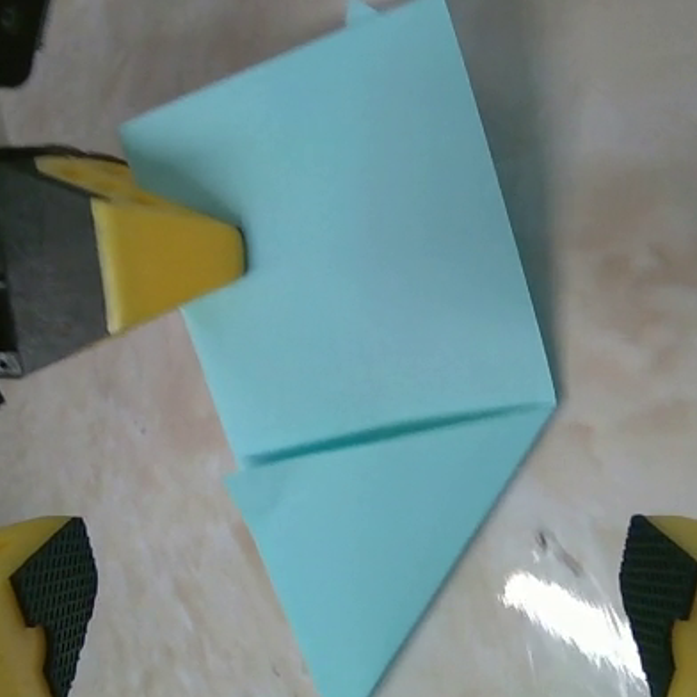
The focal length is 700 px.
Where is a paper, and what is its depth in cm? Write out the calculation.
Position in the image: (377, 326)
Edges: (279, 57), (441, 580)
Apparent size = sqrt((441 - 279)^2 + (580 - 57)^2) = 548 px
Real size: about 14.5 cm
Distance = focal length * real size / apparent size = 700 * 14.5 / 548 = 18.5 cm
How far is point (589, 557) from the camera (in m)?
0.16
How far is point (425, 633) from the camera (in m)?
0.20
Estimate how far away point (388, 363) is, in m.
0.18
